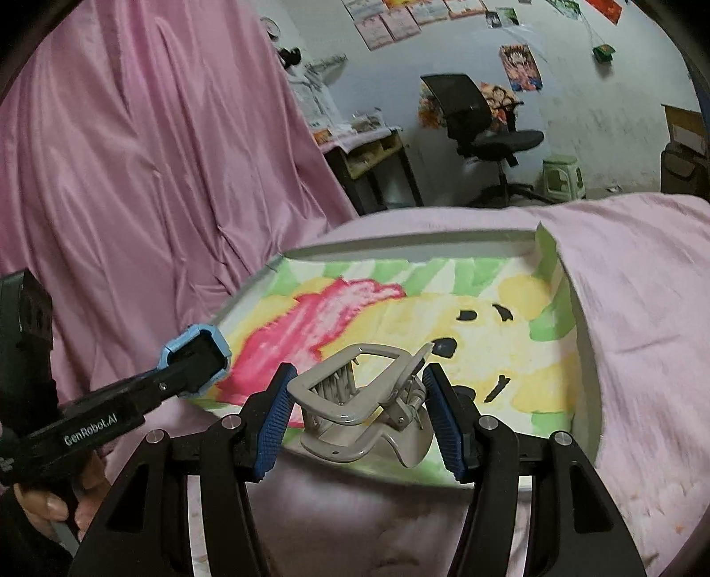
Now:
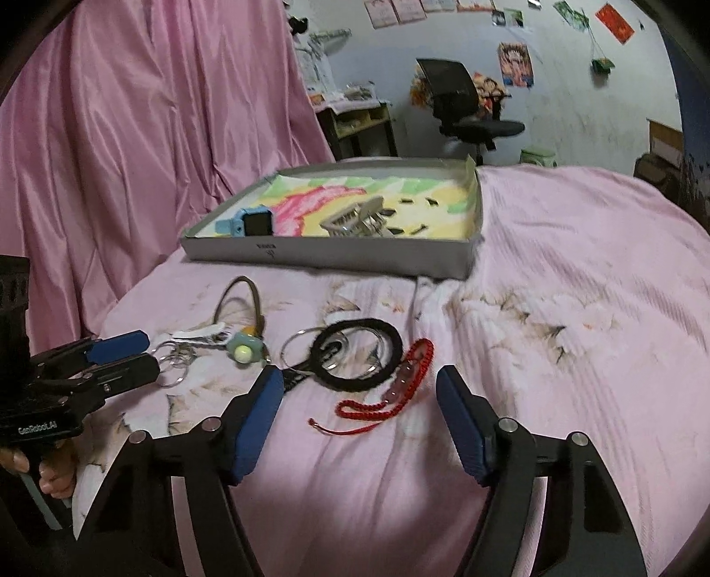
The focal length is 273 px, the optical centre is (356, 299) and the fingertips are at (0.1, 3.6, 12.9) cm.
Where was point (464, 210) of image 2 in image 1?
[556, 335]
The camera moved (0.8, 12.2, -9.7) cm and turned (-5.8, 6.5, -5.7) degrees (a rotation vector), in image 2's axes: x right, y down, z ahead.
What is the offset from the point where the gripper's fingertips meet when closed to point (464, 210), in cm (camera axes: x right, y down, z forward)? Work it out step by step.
Same point in image 1: (556, 335)
Lens distortion: too large to triangulate
Depth ≈ 27.6 cm
Right of the camera ≈ 12.0 cm
Down from the camera ≈ -9.9 cm
From the fingertips = (right, down, depth) - fingertips = (12.0, -9.9, 27.6) - (0.1, 3.6, 12.9) = (11.9, -13.5, 14.7) cm
Is that point where the fingertips would close? no
